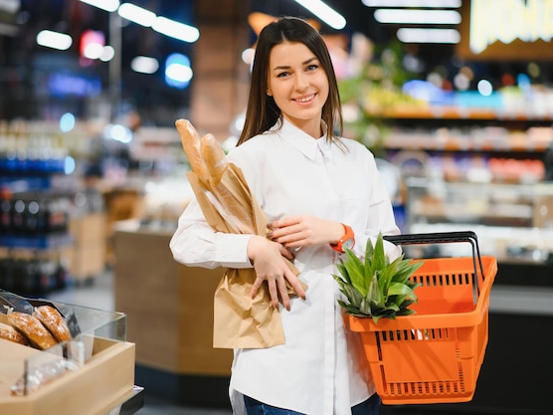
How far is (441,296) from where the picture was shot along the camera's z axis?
83.1 inches

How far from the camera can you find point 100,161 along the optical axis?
12.2 metres

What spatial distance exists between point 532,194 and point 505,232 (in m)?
0.29

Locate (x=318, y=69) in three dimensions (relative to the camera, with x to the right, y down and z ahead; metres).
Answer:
(0.11, -0.35, 1.98)

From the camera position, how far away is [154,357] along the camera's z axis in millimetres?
5158

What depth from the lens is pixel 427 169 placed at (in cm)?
999

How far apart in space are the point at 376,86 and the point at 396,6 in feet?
6.49

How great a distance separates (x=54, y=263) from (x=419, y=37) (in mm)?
8145

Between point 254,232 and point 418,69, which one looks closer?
point 254,232

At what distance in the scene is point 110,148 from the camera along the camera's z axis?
13371mm

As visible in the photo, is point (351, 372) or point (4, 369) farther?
point (351, 372)

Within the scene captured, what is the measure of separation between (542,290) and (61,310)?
348cm

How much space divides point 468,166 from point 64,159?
5.51m

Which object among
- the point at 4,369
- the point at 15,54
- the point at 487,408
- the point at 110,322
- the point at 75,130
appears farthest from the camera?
the point at 15,54

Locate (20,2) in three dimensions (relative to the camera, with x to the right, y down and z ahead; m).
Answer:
(-4.44, -3.55, 13.38)

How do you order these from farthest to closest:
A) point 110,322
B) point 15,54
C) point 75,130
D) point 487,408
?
1. point 15,54
2. point 75,130
3. point 487,408
4. point 110,322

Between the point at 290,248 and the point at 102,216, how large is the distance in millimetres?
8332

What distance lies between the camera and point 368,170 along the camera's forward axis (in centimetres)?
208

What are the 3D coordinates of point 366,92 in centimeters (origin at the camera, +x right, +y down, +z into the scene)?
(111, -142, 957)

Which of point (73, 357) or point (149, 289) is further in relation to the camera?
point (149, 289)

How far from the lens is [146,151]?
18.2m

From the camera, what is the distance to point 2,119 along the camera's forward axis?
1255cm

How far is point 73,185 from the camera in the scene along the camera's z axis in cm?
931
